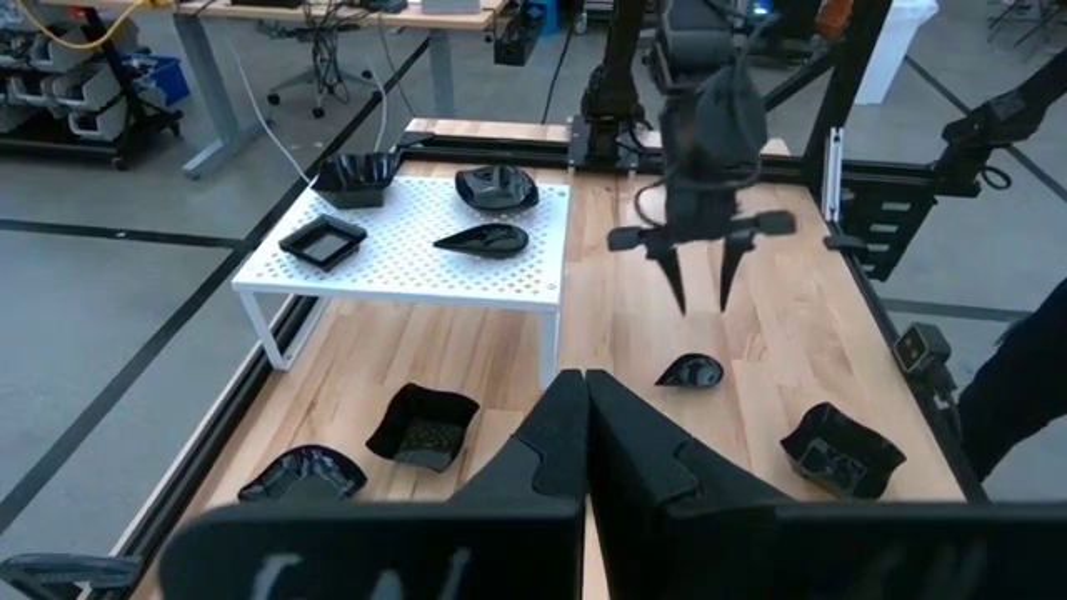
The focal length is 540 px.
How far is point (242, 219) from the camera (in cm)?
229.6
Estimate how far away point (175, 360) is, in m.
1.697
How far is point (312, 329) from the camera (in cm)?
65.4
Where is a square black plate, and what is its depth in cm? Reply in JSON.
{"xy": [327, 239], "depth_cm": 54.3}
